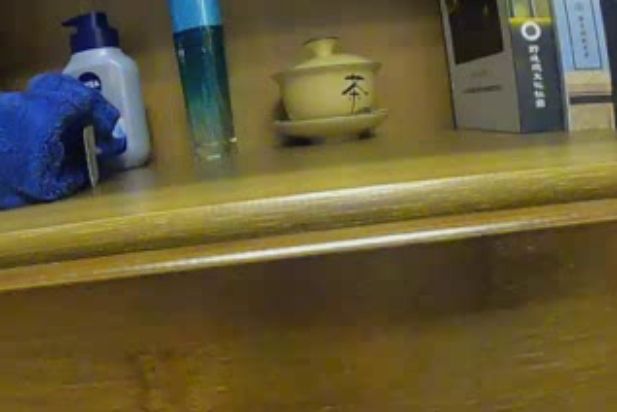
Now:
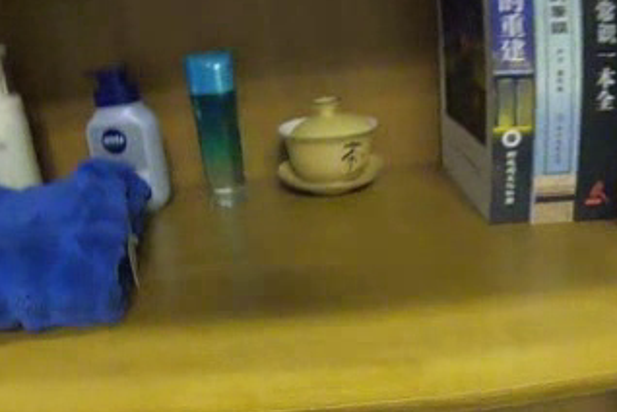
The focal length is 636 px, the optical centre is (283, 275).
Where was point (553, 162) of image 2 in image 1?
[582, 56]
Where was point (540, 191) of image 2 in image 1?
[573, 90]
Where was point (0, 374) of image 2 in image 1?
out of view
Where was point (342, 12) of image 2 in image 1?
out of view
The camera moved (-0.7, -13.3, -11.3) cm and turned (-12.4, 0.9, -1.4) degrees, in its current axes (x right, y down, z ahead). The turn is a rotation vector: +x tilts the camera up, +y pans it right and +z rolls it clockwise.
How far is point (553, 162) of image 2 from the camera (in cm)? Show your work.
Match in image 1: (582, 56)
Lens distortion: too large to triangulate
Estimated depth ~ 42.6 cm
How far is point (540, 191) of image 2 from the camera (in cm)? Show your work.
Match in image 1: (573, 90)
Lens distortion: too large to triangulate
Estimated depth ~ 43.9 cm
